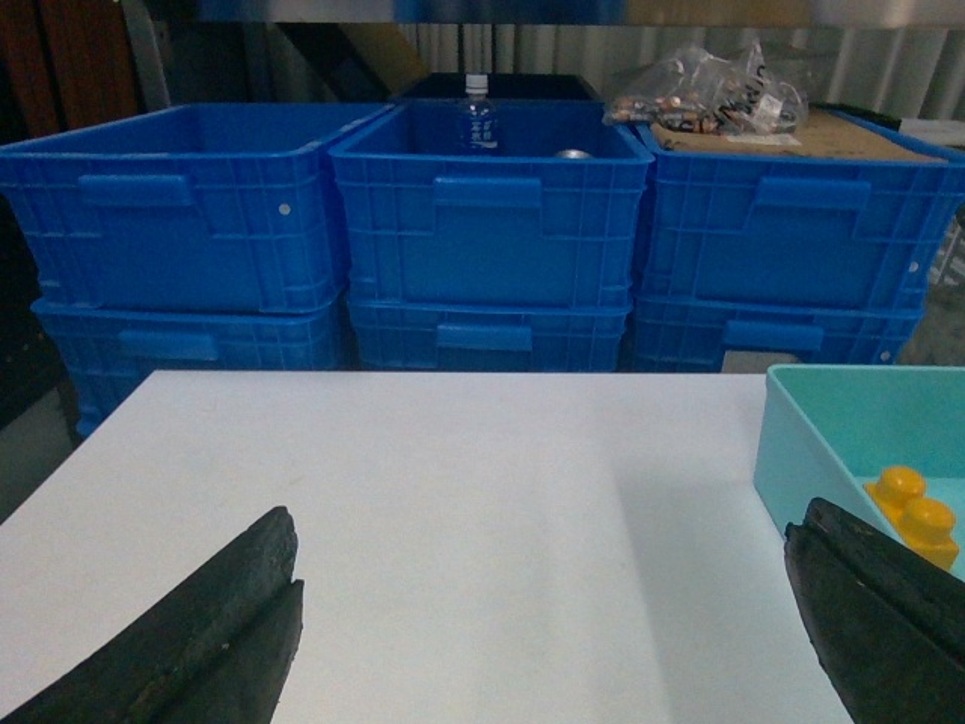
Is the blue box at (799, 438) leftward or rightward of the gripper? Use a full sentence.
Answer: To grasp the blue box at (799, 438), the jaws have to slide right.
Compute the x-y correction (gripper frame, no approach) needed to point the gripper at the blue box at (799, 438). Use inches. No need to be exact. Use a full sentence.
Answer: Aligning the claw with the blue box at (799, 438) in the tool frame takes 7 in right and 6 in down.
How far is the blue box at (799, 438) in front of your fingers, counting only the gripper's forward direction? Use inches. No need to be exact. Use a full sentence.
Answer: The along-axis distance from the fingertips to the blue box at (799, 438) works out to 10 in.
